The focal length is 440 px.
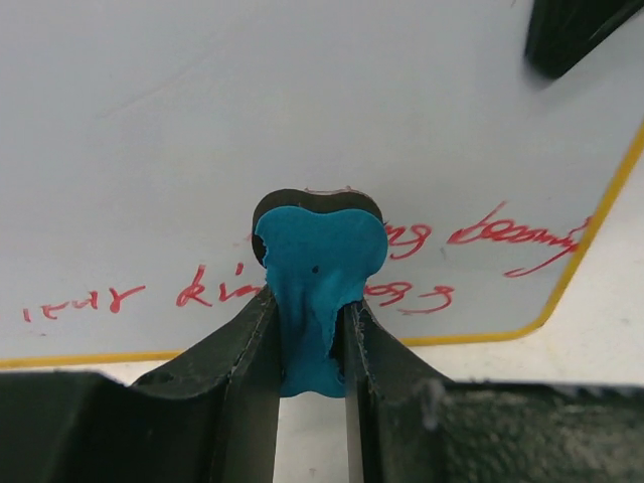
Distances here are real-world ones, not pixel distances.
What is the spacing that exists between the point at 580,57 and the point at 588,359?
6.83 inches

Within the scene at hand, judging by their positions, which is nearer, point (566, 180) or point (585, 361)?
point (566, 180)

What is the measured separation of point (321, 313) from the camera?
12.9 centimetres

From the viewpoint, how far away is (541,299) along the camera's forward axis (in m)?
0.213

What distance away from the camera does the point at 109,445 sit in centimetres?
3.2

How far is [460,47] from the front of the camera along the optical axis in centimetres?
13.3

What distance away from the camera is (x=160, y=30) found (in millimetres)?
125

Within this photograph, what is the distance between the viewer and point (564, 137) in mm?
154

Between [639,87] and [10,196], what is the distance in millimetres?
222

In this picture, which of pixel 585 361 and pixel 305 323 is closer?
pixel 305 323

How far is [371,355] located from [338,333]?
14 millimetres

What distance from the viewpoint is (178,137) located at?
0.479 ft

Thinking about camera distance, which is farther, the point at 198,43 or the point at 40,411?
the point at 198,43

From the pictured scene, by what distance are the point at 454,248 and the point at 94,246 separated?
5.82 inches

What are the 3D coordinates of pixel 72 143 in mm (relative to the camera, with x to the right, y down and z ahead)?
(-83, -33, 145)

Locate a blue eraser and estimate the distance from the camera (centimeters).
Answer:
(319, 267), 12.2 centimeters

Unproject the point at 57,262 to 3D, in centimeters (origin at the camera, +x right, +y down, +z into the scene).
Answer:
(-10.7, 0.8, 17.6)

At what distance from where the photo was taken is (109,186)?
156mm
